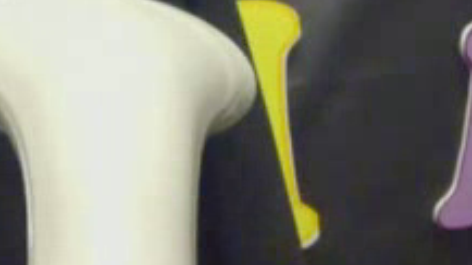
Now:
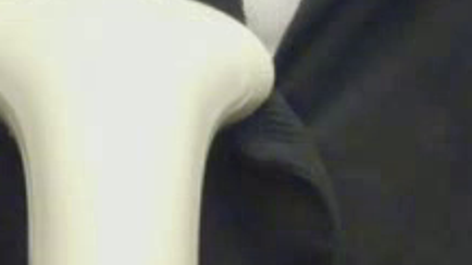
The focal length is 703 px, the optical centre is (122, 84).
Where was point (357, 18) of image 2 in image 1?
out of view
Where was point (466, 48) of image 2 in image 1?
out of view
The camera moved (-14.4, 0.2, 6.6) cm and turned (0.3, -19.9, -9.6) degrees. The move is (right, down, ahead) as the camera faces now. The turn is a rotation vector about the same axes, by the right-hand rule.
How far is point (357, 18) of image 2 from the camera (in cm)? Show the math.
In image 1: out of view, so can't triangulate
Depth ≈ 24.3 cm
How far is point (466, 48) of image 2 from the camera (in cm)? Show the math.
In image 1: out of view, so can't triangulate
Depth ≈ 22.9 cm
